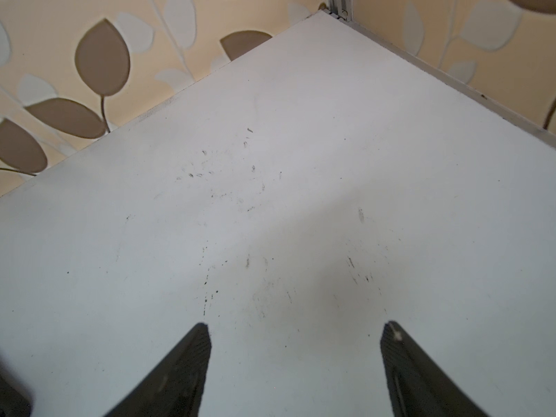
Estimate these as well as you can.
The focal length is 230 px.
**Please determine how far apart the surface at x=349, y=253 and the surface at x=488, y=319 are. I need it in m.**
0.10 m

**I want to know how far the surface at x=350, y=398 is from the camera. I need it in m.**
0.16 m

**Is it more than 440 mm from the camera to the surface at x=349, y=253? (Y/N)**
N

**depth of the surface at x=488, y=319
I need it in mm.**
151 mm

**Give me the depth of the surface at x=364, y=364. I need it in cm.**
16 cm

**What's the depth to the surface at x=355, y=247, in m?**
0.20 m

